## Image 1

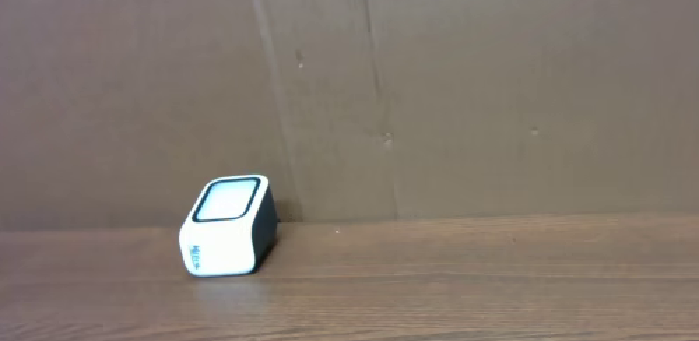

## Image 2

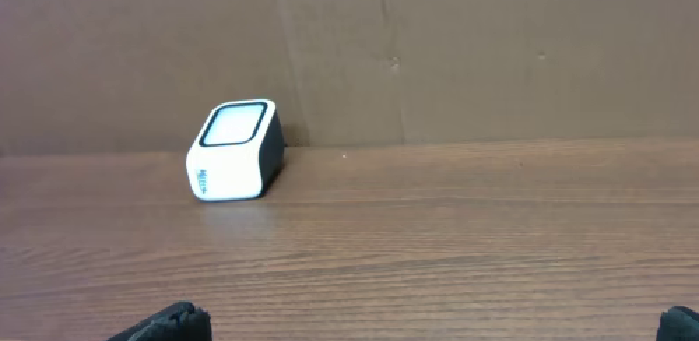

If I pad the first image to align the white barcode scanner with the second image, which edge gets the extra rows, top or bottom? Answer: bottom
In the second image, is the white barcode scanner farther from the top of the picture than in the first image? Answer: no
